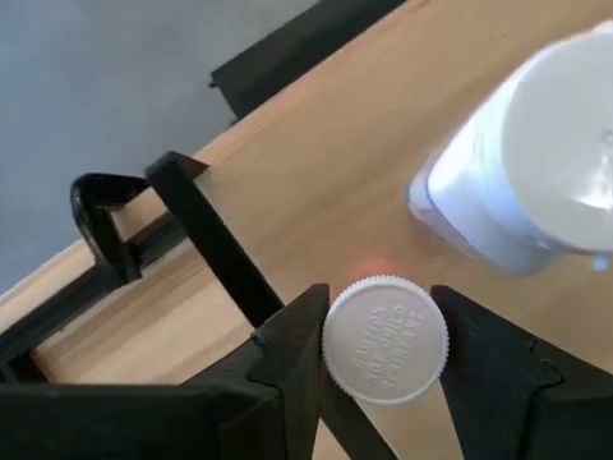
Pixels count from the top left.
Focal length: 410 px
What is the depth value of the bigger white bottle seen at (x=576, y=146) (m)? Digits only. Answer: 0.067
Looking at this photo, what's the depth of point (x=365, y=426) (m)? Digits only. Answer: 0.126
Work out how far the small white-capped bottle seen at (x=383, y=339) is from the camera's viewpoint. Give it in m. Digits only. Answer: 0.088
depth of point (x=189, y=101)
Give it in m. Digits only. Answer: 1.188
